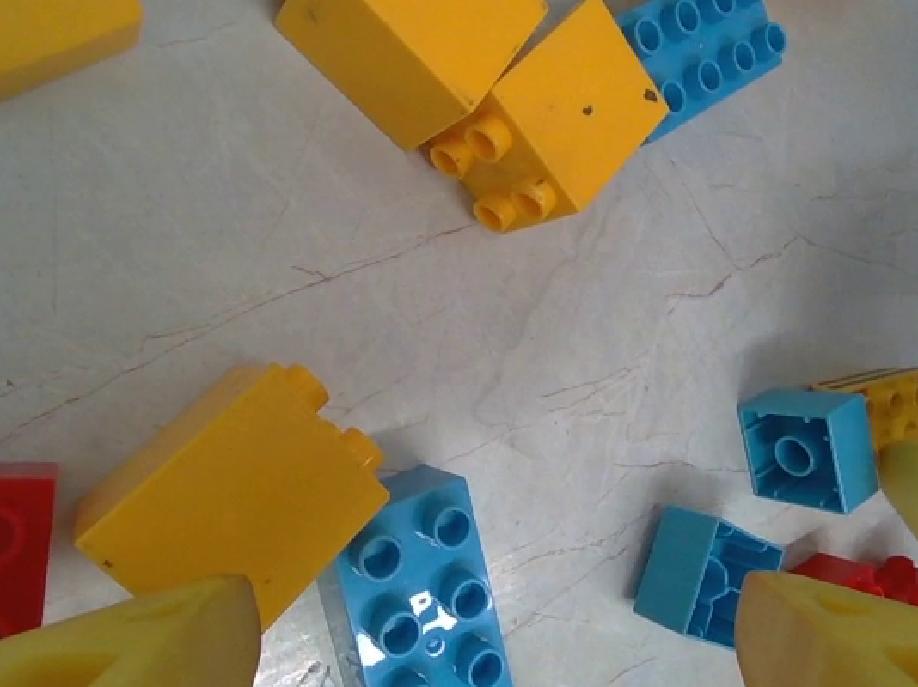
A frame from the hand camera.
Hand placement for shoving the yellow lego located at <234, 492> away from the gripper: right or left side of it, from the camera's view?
right
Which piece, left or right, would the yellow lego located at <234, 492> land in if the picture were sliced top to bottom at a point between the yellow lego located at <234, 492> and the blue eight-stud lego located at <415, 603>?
left
